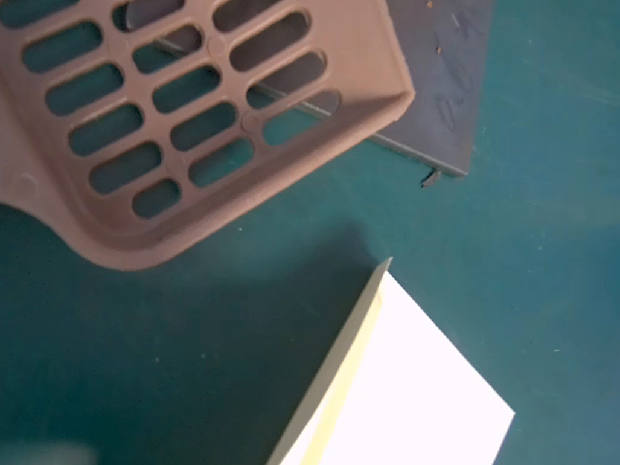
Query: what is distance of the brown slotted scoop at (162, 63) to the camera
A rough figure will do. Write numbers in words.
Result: eleven centimetres
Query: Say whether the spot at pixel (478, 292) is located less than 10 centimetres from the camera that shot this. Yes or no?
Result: no
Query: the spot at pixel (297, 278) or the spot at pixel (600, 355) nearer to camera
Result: the spot at pixel (297, 278)
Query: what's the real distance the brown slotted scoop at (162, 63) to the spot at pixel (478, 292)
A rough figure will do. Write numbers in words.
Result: sixteen centimetres
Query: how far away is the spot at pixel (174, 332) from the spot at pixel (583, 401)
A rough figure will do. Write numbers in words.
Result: twenty-four centimetres
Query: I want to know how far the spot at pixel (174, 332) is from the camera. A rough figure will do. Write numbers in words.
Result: twelve centimetres
